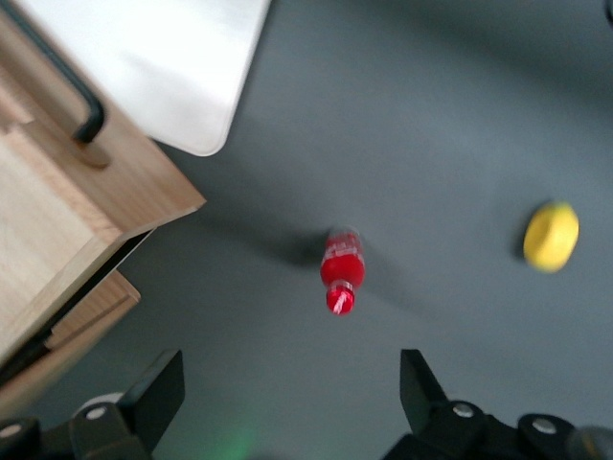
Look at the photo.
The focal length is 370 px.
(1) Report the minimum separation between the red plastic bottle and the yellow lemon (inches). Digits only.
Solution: 8.6
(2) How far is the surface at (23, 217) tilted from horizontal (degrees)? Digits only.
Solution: 4
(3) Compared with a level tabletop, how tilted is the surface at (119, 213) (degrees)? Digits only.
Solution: 86
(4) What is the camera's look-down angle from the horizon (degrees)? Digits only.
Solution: 73
